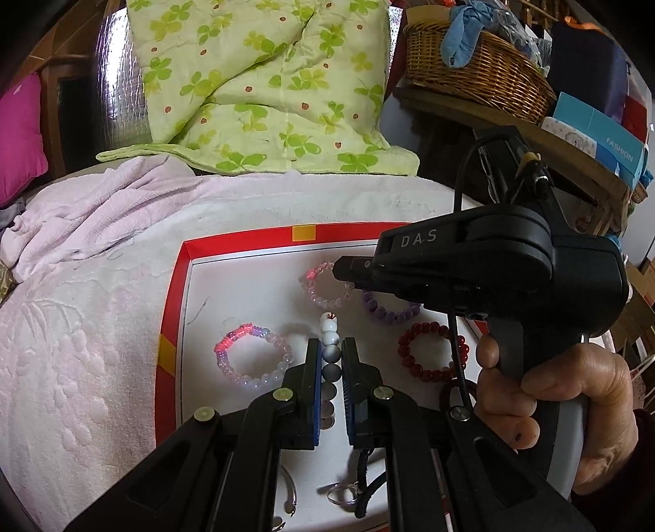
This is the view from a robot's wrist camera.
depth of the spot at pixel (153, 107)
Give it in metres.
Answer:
Roughly 0.434 metres
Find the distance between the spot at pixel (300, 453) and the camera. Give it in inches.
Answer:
Roughly 5.0 inches
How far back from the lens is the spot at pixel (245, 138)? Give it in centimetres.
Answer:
Roughly 51.5 centimetres
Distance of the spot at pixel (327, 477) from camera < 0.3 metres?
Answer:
Yes
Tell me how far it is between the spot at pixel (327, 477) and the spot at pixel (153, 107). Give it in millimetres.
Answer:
Roughly 820 millimetres
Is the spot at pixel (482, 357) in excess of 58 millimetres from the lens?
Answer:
Yes
